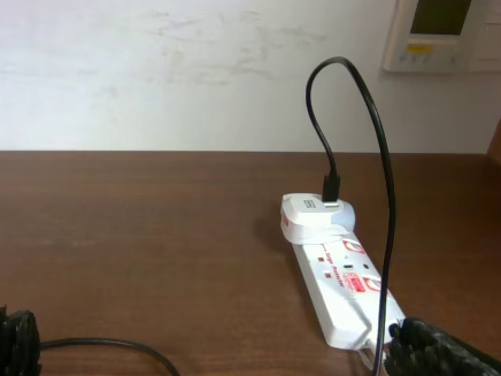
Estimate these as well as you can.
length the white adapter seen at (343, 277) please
Roughly 15.6 cm

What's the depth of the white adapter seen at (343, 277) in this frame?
Roughly 33.1 cm

